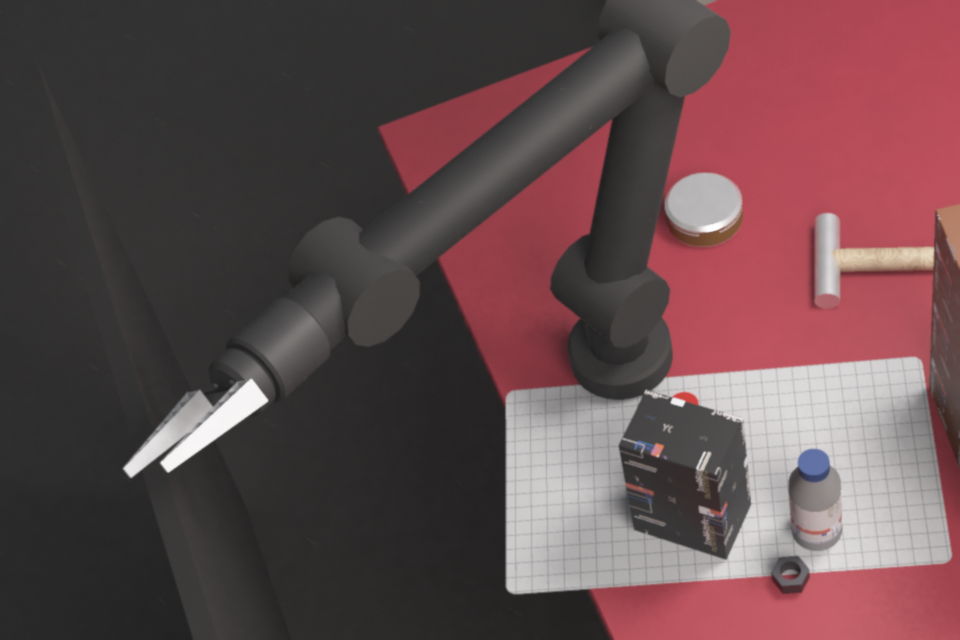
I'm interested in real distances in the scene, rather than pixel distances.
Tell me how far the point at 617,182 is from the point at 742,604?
42.8cm

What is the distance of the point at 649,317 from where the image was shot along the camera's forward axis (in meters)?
2.056

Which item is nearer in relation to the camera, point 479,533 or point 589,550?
point 589,550

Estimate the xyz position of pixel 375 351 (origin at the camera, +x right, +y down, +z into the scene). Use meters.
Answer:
(-0.157, 0.047, 3.044)

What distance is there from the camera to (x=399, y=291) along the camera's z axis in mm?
1832

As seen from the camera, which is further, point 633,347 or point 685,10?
point 633,347

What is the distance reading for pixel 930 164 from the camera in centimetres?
225.6

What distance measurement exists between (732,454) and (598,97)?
0.360 meters

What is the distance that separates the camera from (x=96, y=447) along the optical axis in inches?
118.78

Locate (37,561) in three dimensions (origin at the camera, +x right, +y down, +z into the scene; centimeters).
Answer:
(-63.8, 34.8, 291.1)

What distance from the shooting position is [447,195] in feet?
6.003

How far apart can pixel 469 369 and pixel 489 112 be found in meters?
0.671

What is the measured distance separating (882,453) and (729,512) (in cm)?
19.4

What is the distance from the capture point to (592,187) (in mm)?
2312

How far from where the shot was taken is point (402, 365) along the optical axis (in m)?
3.020

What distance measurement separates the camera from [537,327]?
2.205 m

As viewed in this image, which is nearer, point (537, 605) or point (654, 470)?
point (654, 470)
